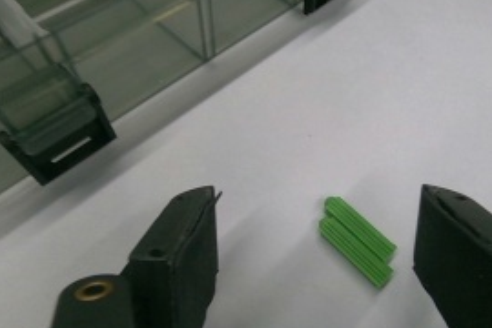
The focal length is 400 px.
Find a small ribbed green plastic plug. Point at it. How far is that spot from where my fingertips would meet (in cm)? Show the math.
Where the fingertips would meet: pixel (311, 219), depth ≈ 11.4 cm
Small ribbed green plastic plug: pixel (339, 210), depth ≈ 12.3 cm
Ahead = object depth - fingertip depth = 12.3 - 11.4 = 0.9 cm
Right of the fingertips ≈ 1.0 cm
Down from the fingertips ≈ -0.2 cm
Straight-line distance = sqrt(ahead^2 + right^2 + down^2) = sqrt(0.9^2 + 1.0^2 + (-0.2)^2) = 1.4 cm
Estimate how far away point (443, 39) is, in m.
0.167
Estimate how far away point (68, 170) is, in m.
0.126
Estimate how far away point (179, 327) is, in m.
0.068
